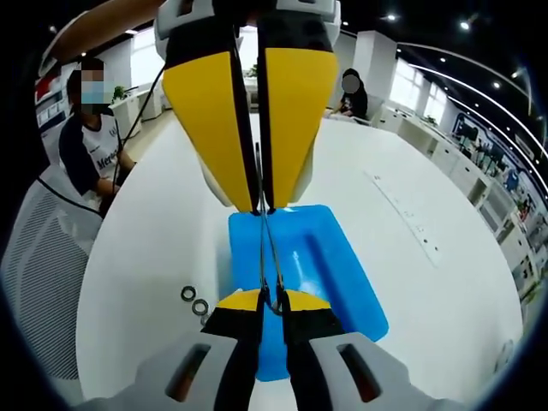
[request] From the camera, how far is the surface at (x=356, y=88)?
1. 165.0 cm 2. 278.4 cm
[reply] 1. 165.0 cm
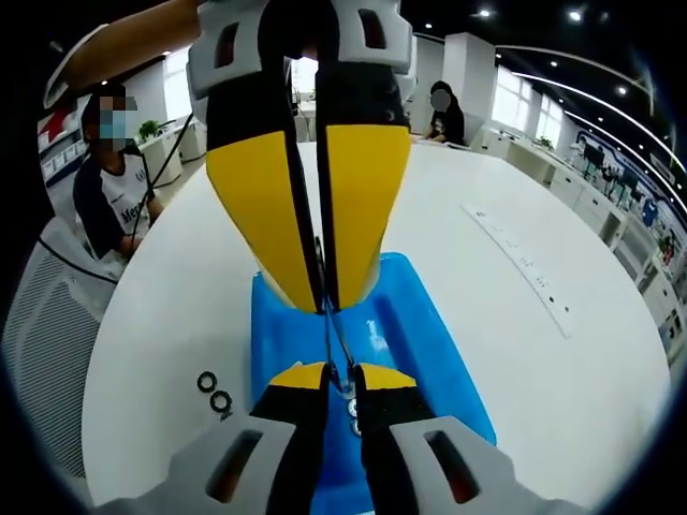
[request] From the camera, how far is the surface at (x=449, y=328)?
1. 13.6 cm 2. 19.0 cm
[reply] 2. 19.0 cm
